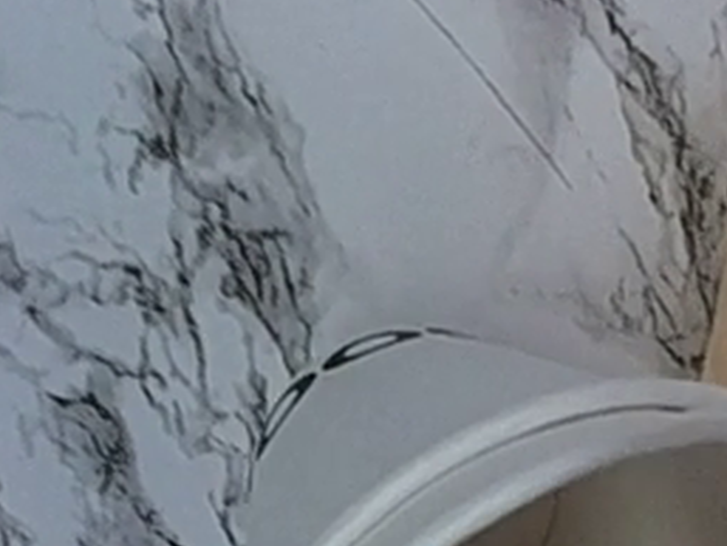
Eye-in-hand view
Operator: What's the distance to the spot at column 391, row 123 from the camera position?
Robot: about 24.0 centimeters
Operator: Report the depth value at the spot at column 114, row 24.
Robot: about 22.3 centimeters
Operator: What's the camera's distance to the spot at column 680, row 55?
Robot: about 25.9 centimeters
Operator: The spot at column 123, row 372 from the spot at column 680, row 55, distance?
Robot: about 17.2 centimeters
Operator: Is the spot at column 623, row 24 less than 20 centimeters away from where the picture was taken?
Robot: no
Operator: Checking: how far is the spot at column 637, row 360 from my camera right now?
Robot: about 25.9 centimeters
